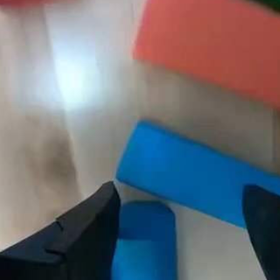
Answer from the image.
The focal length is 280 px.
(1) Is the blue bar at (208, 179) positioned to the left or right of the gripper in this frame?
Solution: Right.
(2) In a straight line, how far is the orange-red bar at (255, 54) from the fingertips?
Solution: 59 millimetres.
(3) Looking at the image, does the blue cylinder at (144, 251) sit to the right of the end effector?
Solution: No.
